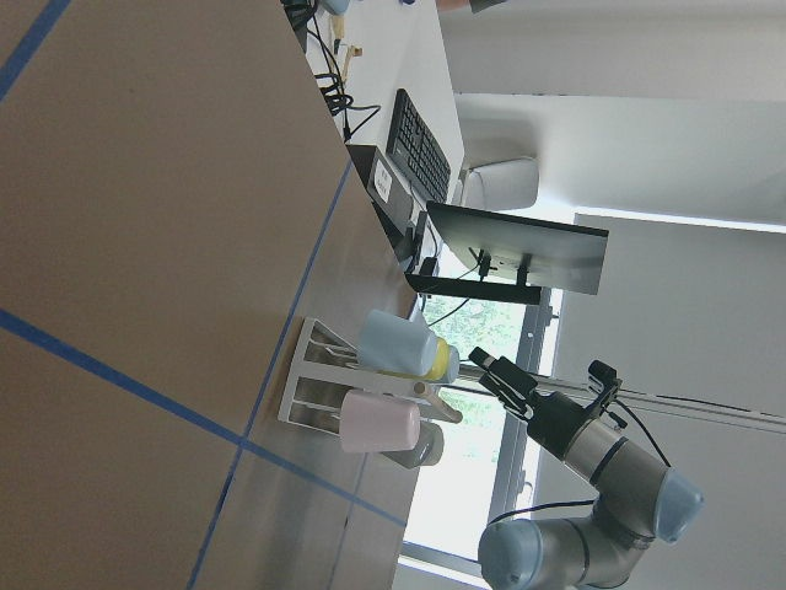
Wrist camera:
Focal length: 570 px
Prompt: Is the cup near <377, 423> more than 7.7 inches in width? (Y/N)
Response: N

